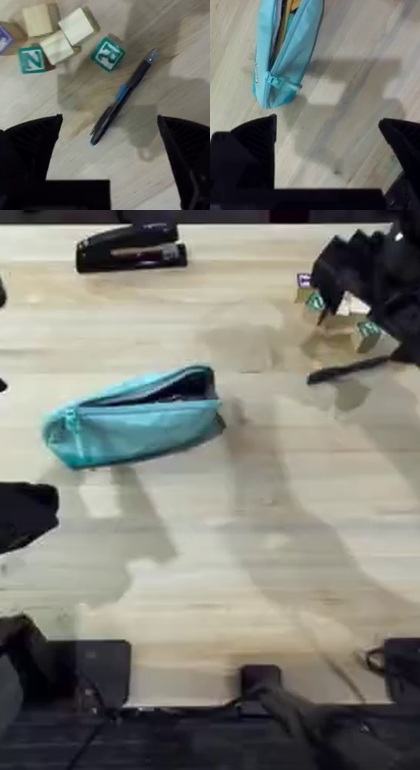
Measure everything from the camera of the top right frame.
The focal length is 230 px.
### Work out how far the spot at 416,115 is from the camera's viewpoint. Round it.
approx. 40 centimetres

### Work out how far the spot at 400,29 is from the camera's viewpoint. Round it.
approx. 39 centimetres

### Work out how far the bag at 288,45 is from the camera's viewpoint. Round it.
approx. 34 centimetres

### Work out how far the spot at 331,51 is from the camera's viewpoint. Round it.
approx. 40 centimetres

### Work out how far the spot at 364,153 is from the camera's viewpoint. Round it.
approx. 42 centimetres

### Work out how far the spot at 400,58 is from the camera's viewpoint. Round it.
approx. 40 centimetres

